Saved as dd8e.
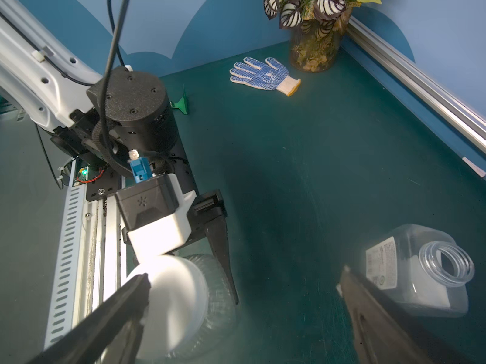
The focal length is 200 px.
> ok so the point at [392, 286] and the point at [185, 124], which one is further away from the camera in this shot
The point at [185, 124].
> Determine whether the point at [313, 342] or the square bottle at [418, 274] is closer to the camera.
The square bottle at [418, 274].
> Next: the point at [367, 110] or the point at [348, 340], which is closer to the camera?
The point at [348, 340].
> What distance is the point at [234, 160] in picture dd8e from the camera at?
488 mm.
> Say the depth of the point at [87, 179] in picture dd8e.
477 mm.
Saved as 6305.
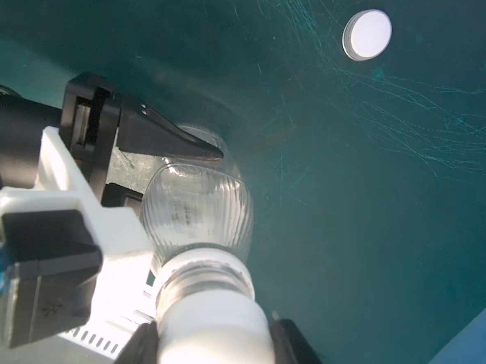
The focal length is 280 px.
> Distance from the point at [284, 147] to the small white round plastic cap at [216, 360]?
245 mm.
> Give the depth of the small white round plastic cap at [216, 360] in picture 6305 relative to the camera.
83 mm.
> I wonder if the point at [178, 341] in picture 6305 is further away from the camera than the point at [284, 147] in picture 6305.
No.
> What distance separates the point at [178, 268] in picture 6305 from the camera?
104 mm.
